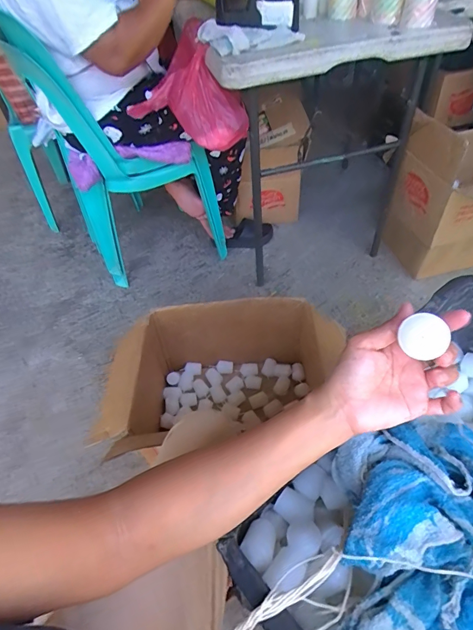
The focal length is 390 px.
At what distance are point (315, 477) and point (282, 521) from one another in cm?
6.8

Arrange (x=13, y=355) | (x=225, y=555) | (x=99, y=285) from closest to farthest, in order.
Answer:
(x=225, y=555)
(x=13, y=355)
(x=99, y=285)

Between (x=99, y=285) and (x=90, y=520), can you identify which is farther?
(x=99, y=285)

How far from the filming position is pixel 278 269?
1477mm

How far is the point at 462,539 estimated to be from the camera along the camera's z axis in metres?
0.371

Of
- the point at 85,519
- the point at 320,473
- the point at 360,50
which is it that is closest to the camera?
the point at 85,519

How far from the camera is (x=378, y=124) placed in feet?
5.263

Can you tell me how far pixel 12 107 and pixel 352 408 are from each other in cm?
187.7

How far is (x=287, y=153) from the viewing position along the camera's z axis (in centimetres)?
144.4

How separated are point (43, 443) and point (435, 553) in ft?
3.557

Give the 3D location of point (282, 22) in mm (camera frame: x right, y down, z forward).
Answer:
(100, -628, 850)

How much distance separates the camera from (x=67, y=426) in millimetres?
1151

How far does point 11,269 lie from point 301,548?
67.61 inches

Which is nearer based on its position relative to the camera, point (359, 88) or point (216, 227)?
point (216, 227)

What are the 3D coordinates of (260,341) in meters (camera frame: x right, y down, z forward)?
(0.070, 0.074, 1.105)

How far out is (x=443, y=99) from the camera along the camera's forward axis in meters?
1.486

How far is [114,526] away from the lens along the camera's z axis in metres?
0.312

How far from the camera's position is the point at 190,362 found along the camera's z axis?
1150 mm

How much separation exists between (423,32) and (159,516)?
3.442 ft

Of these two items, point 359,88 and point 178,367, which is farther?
point 359,88

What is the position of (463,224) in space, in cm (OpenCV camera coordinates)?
(68.1, -27.0, 116.9)

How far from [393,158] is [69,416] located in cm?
126.1

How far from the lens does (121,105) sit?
40.07 inches
